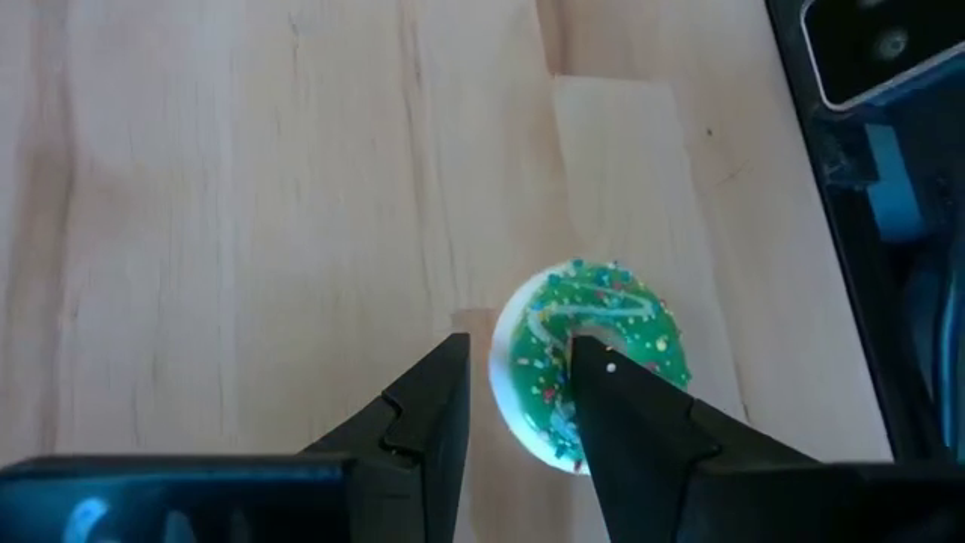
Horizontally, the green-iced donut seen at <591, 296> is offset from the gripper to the right.
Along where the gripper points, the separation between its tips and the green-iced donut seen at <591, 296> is 7 mm.
